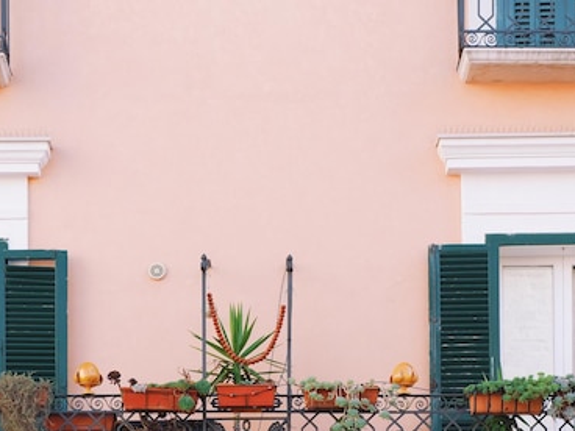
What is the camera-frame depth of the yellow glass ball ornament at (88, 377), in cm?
1253.1
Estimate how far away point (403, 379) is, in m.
12.570
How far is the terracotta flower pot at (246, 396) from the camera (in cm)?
1239.8
